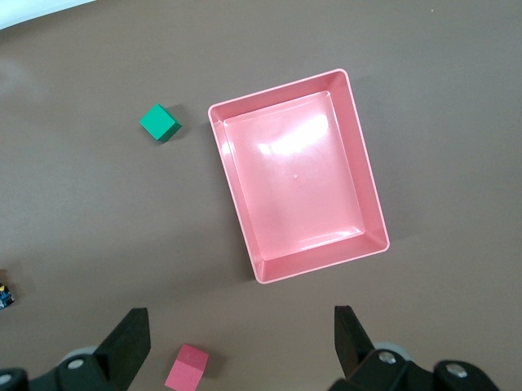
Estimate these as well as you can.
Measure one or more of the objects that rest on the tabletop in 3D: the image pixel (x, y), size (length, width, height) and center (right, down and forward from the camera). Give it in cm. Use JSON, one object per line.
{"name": "green cube", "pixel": [158, 122], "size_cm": [5.4, 5.1, 4.8], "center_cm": [-18.8, -13.6, 60.3]}
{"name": "pink plastic tray", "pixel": [295, 160], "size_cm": [32.7, 25.1, 7.8], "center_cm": [6.9, -3.2, 59.3]}

